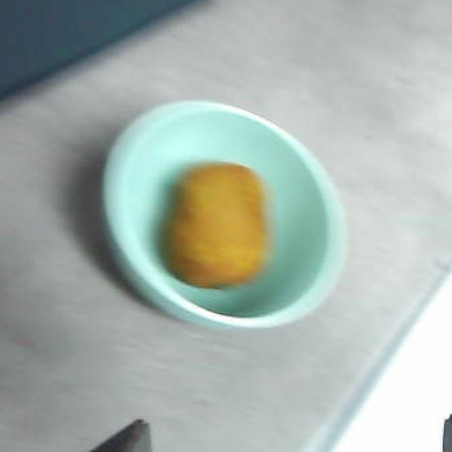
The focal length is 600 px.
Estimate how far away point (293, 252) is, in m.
0.336
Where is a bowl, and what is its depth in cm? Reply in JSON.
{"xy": [302, 236], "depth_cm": 33.6}
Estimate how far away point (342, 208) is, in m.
0.408
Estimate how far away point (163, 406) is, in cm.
30.4
